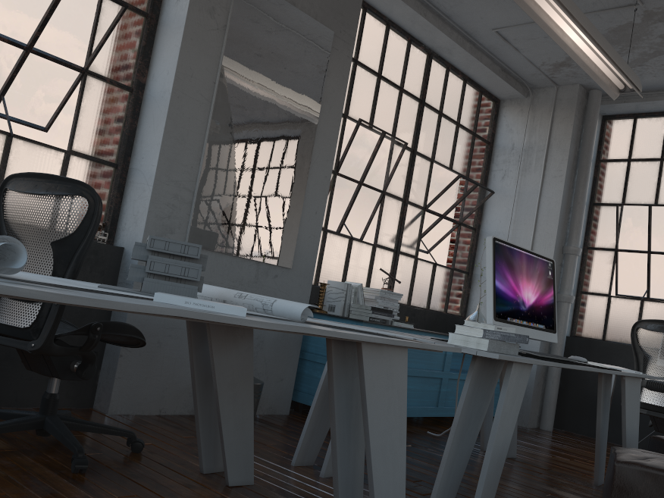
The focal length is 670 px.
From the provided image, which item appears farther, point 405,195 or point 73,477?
point 405,195

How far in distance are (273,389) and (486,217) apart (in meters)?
3.26

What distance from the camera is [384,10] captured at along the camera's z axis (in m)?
5.39

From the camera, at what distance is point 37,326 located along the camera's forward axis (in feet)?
8.34

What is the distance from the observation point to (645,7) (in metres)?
4.78

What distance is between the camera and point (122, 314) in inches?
145

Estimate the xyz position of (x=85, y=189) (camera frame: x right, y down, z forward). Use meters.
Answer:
(-0.94, -0.23, 2.58)

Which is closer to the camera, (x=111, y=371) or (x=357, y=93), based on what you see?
(x=111, y=371)

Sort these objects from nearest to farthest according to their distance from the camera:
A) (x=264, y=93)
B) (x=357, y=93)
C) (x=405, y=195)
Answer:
(x=264, y=93)
(x=357, y=93)
(x=405, y=195)

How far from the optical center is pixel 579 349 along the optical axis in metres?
6.38

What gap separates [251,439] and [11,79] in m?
2.31

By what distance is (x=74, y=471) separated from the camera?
2471mm

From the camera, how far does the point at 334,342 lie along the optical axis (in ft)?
6.93

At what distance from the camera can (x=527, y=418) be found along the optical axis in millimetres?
6067

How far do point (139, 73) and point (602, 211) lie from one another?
472cm

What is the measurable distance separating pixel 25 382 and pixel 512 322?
2.49m

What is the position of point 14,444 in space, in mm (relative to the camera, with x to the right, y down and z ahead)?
(-1277, 788, 2725)

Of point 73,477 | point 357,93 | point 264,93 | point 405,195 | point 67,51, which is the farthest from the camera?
point 405,195

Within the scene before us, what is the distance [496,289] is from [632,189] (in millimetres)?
3898

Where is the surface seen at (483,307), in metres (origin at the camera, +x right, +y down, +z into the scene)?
(1.49, 0.58, 6.58)

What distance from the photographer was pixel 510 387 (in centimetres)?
267

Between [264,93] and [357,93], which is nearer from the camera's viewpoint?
[264,93]

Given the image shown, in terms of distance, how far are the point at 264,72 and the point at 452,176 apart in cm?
3384
